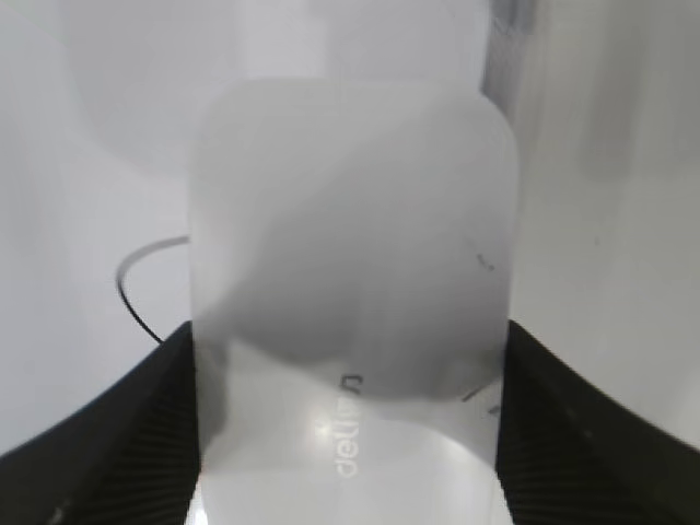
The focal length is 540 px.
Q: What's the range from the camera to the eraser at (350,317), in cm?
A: 10.4 centimetres
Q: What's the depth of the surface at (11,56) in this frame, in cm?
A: 23.3 centimetres
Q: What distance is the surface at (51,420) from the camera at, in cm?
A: 26.0 centimetres
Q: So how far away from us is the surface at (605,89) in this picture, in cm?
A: 25.6 centimetres
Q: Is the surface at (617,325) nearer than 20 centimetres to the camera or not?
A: no
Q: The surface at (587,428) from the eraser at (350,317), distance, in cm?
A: 4.5 centimetres
